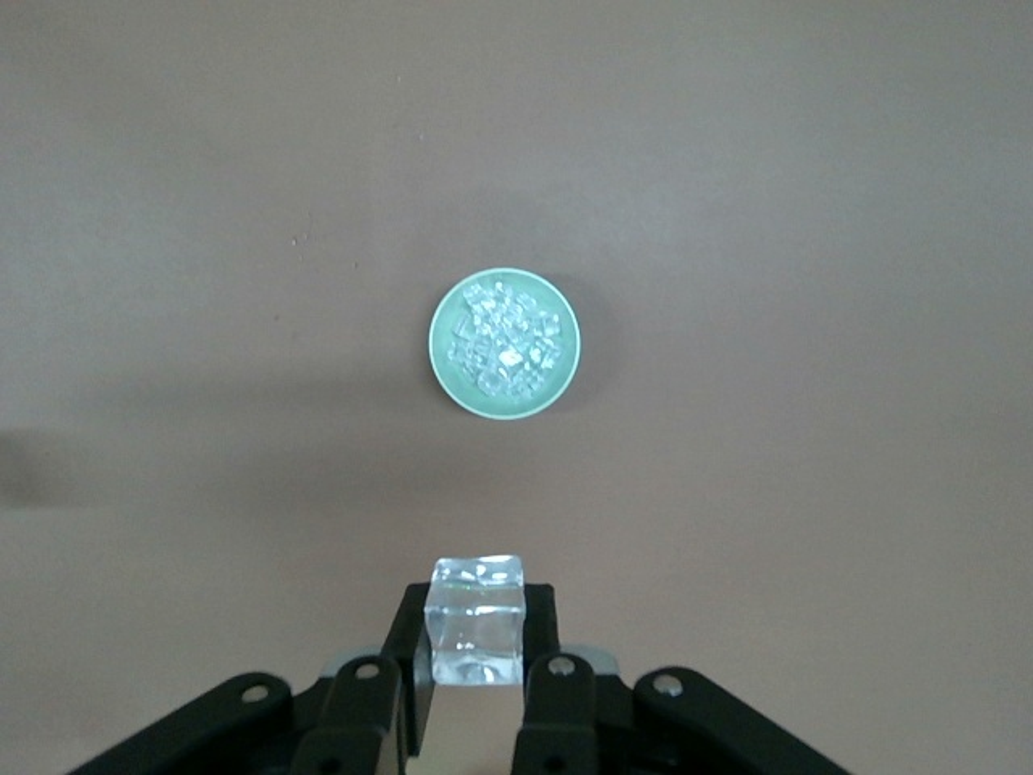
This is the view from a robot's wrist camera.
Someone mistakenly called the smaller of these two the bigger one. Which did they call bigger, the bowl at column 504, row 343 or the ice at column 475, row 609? the ice
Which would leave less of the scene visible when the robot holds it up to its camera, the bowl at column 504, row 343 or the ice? the bowl
